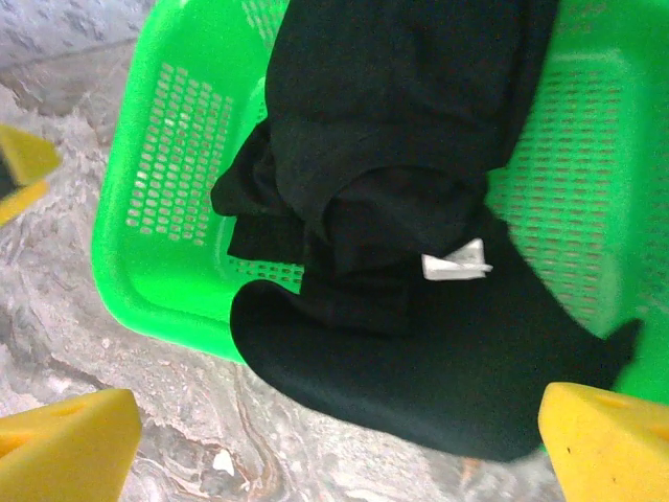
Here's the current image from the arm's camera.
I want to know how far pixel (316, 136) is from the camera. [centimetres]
The camera is 24.1 cm from pixel (316, 136).
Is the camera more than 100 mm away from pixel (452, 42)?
Yes
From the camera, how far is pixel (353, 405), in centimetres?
19.5 cm, roughly.
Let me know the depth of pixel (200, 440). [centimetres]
I'd estimate 34.4 cm.
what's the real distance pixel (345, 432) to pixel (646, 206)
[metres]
0.241 m or so.
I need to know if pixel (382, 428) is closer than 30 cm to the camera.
Yes
